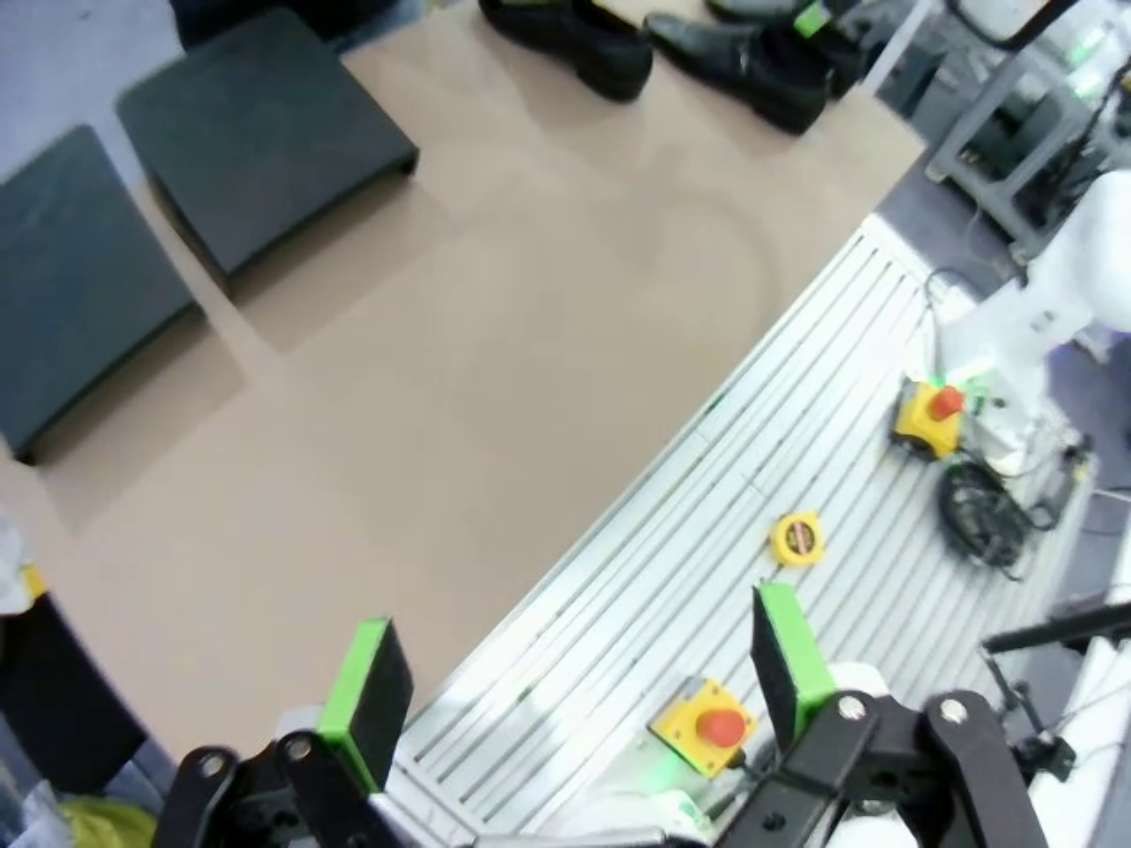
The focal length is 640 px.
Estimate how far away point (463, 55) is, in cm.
69.2
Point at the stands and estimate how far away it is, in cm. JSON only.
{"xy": [265, 133], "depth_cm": 50.1}
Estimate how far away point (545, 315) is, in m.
0.58
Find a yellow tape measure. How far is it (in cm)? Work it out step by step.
Position in the image: (797, 536)
Edge pixels: (793, 512), (798, 565)
Size in pixels = sqrt((798 - 793)^2 + (565 - 512)^2) = 53 px
Physical size: about 6.0 cm
Depth = focal length * physical size / size in pixels = 640 * 6.0 / 53 = 72.5 cm
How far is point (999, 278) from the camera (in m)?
2.09
